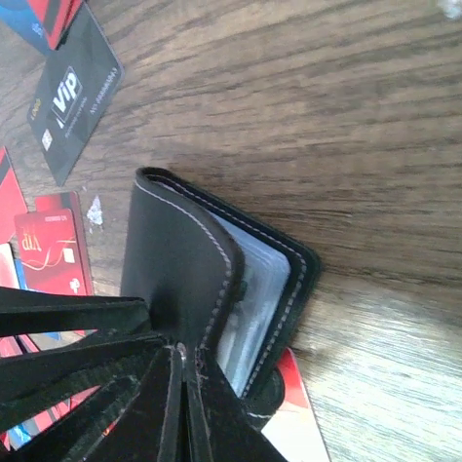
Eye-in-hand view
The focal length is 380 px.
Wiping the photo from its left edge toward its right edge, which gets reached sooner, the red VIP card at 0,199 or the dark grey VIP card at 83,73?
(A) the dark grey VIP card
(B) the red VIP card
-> B
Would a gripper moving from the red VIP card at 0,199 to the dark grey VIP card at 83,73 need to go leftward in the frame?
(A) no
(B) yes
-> A
